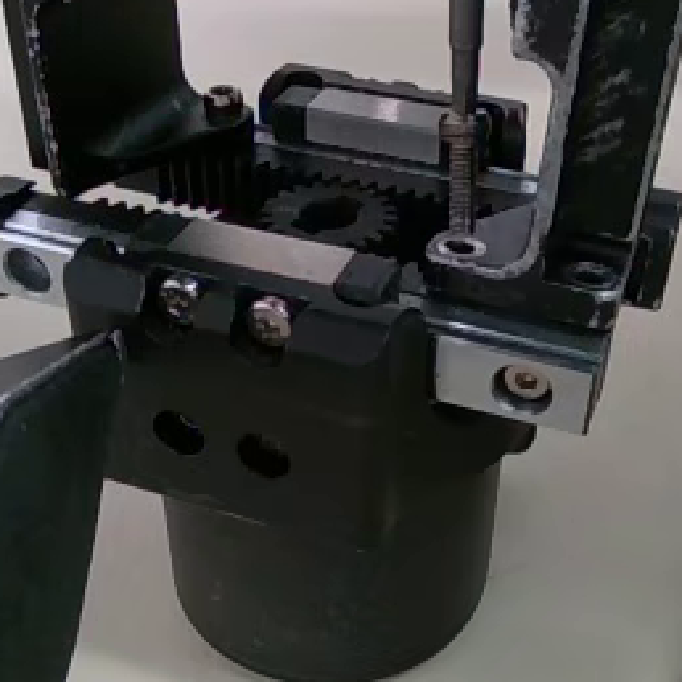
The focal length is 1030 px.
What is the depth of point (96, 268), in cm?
10.4
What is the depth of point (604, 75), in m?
0.091
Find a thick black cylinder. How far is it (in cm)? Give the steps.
Pixel: (321, 609)
Edge pixels: (180, 600), (487, 568)
Size in the image = sqrt((487 - 180)**2 + (600 - 568)**2) = 309 px
Physical size ~ 4.2 cm
Depth = focal length * physical size / size in the image = 1030 * 4.2 / 309 = 14.0 cm
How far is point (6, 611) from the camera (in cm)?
7.0
